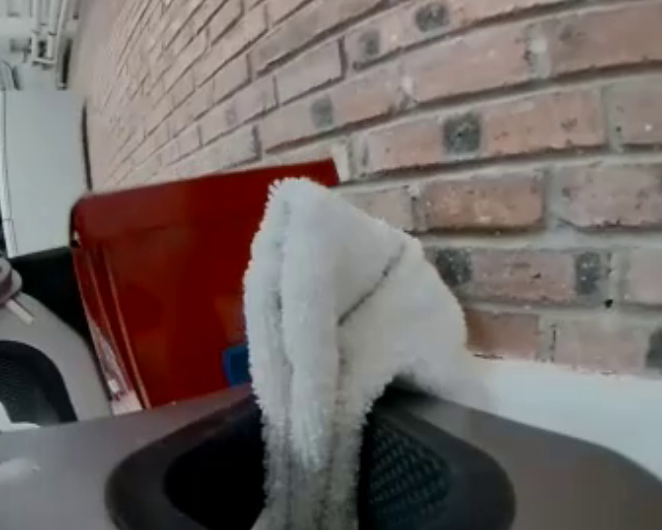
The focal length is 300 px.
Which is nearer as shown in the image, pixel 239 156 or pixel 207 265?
pixel 207 265

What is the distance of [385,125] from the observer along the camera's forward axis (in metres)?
0.288

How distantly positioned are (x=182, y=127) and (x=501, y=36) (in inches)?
24.86

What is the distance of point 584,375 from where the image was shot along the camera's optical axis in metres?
0.218

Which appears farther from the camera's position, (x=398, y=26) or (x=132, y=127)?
(x=132, y=127)

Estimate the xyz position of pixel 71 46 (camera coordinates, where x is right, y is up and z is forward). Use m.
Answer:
(-2.934, 2.416, 2.156)

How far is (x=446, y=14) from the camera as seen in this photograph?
0.212m

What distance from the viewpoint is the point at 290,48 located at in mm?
334

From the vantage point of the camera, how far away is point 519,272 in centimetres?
24.3

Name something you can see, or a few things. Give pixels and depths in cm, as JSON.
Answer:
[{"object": "cloth", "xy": [316, 318], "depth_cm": 7.9}, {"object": "red panel", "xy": [166, 274], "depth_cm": 16.1}]

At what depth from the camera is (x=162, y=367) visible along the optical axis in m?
0.163

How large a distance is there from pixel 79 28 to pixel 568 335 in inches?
140.89

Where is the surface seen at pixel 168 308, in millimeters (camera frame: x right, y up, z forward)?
(-97, -27, 164)

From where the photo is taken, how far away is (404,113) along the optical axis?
271 millimetres

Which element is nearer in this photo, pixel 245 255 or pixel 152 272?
pixel 152 272

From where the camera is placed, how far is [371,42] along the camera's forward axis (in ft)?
0.875

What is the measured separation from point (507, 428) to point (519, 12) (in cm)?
29.4

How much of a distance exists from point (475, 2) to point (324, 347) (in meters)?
0.306
